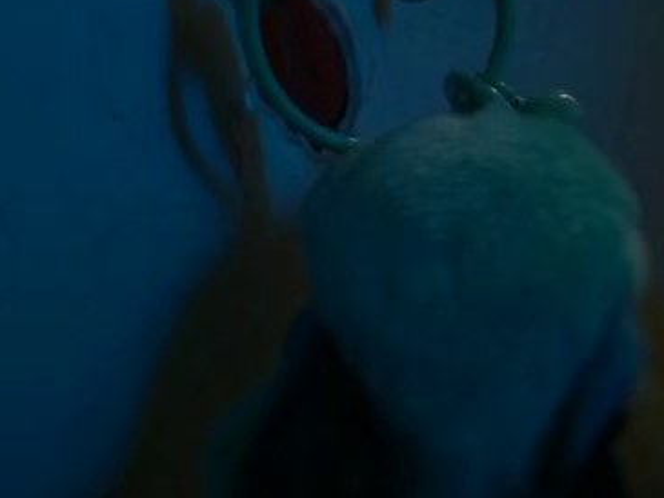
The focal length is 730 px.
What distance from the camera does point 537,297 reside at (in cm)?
6.7

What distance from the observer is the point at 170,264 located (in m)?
0.134

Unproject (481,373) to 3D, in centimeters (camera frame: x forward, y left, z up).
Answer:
(7.0, -1.4, -1.2)

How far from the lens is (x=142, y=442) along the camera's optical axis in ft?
0.458

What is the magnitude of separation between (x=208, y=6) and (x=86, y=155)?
32mm

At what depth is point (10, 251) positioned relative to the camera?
114 millimetres

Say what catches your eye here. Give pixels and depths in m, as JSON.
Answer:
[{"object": "plush", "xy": [466, 268], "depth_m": 0.065}]

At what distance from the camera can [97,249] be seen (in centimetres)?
12.4

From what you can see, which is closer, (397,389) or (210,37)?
(397,389)

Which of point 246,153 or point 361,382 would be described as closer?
point 361,382

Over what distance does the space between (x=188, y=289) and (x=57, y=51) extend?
0.048 meters

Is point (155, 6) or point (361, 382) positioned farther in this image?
point (155, 6)

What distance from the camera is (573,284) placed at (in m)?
0.066

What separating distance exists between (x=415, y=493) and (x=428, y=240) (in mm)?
24

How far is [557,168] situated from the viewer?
0.072 metres

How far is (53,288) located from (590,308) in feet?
0.286

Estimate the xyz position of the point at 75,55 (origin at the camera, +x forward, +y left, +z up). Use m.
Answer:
(0.113, 0.039, 0.029)

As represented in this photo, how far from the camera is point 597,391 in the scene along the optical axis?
6.9 cm
